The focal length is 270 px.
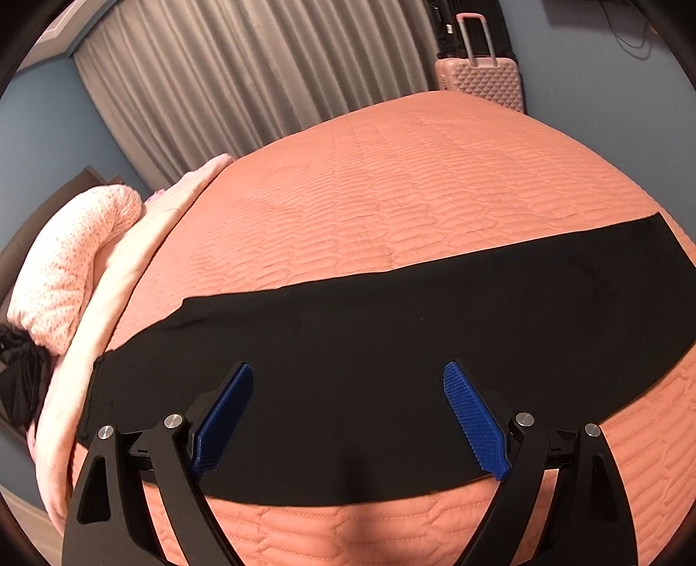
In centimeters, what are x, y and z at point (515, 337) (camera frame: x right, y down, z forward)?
(13.0, 3.5, 18.2)

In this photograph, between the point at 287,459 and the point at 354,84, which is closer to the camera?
the point at 287,459

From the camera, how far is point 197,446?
2.37 inches

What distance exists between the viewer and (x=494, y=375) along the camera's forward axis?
0.559 ft

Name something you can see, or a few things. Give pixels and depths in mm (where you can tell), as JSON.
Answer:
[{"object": "grey curtain", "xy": [244, 78], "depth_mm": 1130}, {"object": "pink suitcase", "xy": [483, 73]}, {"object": "salmon quilted bedspread", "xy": [391, 183], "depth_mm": 412}, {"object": "folded pink blanket", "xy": [128, 279], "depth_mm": 538}]

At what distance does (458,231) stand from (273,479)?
0.306 m

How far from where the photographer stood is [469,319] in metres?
0.207

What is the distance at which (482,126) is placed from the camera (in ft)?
1.606

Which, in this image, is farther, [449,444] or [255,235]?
[255,235]

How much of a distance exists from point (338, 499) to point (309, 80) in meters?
1.708

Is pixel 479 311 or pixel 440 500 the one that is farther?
pixel 479 311

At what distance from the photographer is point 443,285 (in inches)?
9.35

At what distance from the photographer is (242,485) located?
17.1 cm

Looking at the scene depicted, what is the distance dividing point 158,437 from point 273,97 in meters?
1.663

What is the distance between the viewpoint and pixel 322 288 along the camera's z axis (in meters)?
0.283

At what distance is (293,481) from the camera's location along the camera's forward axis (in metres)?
0.166

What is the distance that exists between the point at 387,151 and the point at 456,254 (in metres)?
0.362

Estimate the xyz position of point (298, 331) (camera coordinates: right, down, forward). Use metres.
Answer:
(-0.049, 0.038, 0.257)
